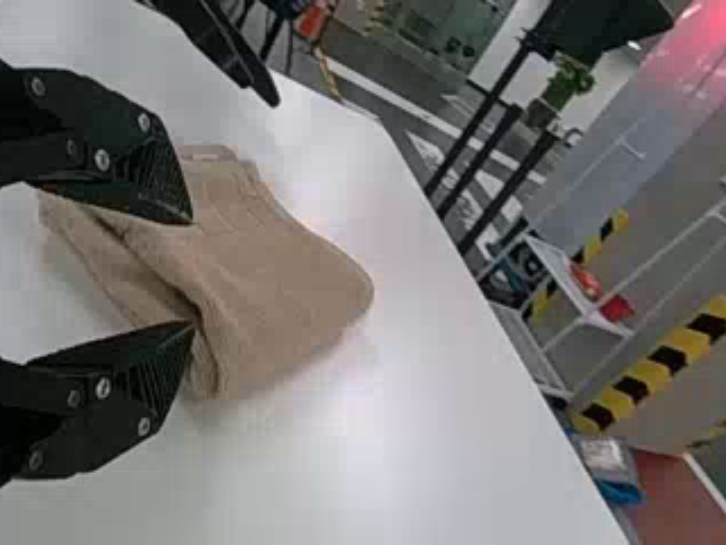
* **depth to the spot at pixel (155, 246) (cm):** 29
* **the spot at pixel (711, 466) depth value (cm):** 260
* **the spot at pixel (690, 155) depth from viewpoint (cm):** 205
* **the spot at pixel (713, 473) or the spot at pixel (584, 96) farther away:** spot at pixel (584, 96)
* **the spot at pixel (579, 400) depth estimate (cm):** 216
